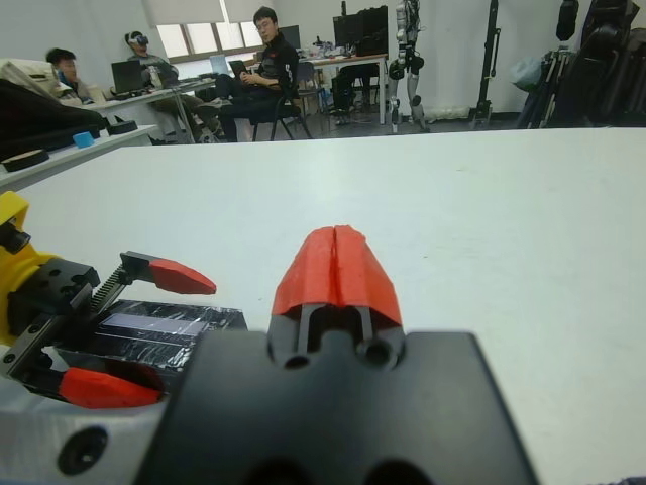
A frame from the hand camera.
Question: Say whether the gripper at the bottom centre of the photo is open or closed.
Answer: The gripper is closed, with its two fingertips touching.

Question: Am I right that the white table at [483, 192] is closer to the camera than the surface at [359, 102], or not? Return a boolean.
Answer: true

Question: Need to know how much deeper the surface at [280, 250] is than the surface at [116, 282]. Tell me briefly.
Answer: Just about 10.5 centimetres.

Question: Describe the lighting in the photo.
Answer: Bright, fairly even indoor lighting

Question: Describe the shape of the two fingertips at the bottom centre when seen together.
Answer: A tapered wedge, narrowing towards the top

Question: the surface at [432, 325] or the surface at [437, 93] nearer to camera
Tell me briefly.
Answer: The surface at [432, 325].

